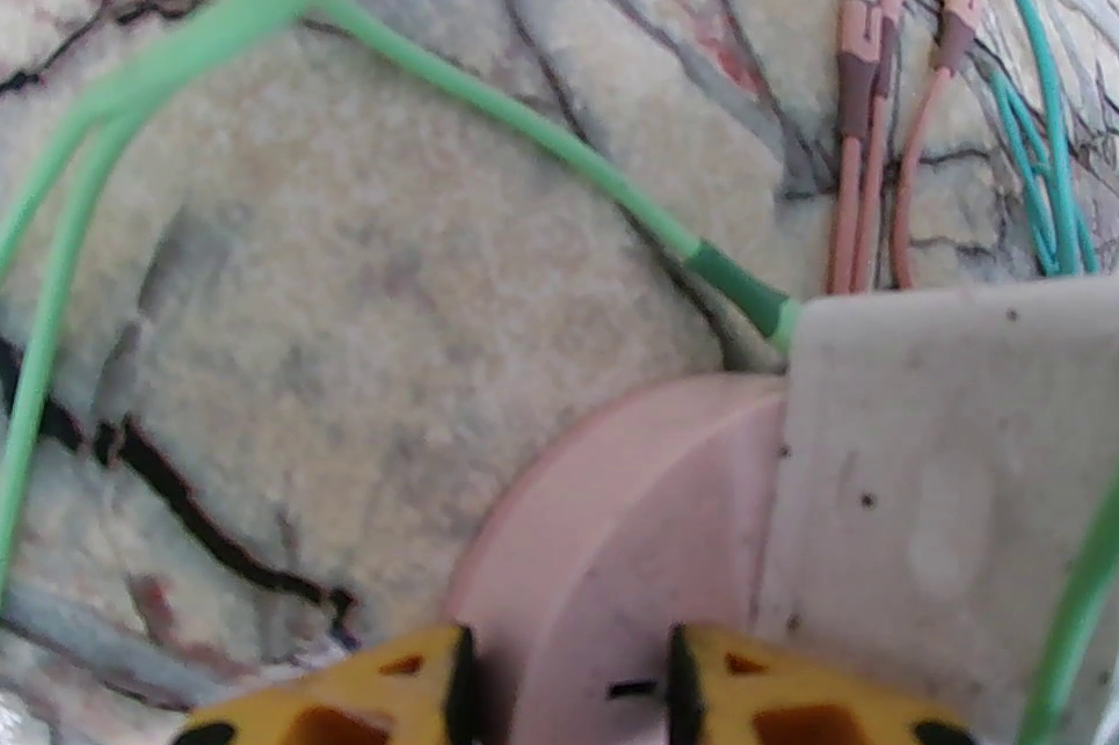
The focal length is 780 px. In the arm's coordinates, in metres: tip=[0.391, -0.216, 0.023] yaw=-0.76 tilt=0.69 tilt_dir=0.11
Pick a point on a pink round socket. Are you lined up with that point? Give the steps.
Pink round socket: pixel (619, 516)
Going straight down, the gripper lands at: (538, 632)
Offset right in the picture ≈ 0.006 m
Offset up in the picture ≈ 0.017 m
Picture right, in the arm's axes = (cos(yaw), sin(yaw)) = (cos(-0.76), sin(-0.76)) = (0.725, -0.689)
Picture up, in the arm's axes = (-sin(yaw), cos(yaw)) = (0.689, 0.725)
Move = offset right × picture right + offset up × picture up = 0.006 × (0.725, -0.689) + 0.017 × (0.689, 0.725) = (0.016, 0.008) m
Target = tip + move = (0.391, -0.216) + (0.016, 0.008) = (0.407, -0.208) m
Distance to move = √(0.016² + 0.008²) = 0.018 m
Lined up (within 0.02 m)? 0.018 < 0.02, so yes
